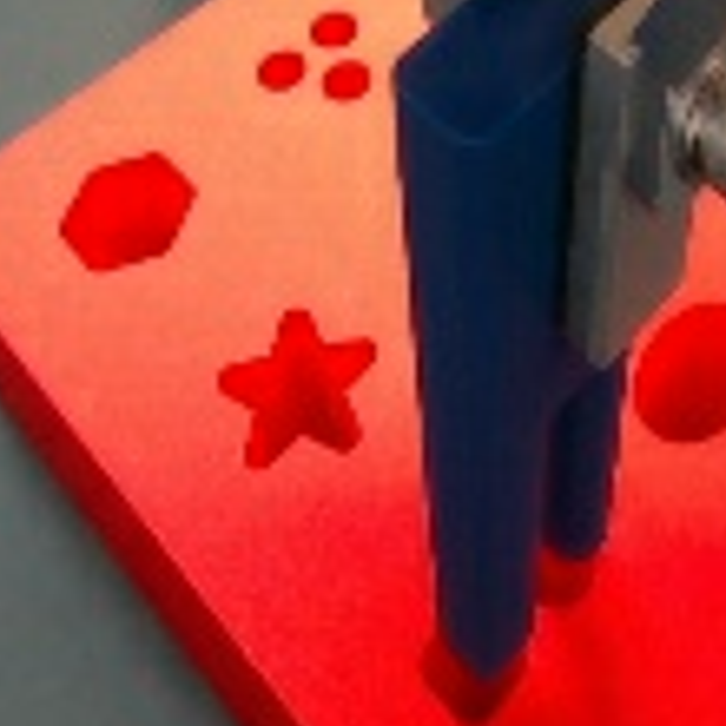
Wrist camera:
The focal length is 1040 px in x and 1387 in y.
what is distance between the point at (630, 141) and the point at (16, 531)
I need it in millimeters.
225 mm.
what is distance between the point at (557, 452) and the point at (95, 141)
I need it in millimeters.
168 mm.
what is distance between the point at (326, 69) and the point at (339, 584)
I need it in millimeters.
133 mm.
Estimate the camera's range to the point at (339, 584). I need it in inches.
8.5 in.
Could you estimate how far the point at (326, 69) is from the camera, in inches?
12.1 in.
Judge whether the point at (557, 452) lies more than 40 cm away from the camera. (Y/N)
N.
